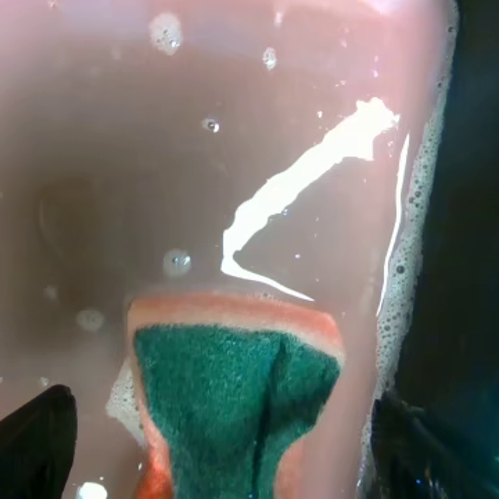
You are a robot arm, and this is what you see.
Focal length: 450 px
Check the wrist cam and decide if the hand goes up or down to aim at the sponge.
up

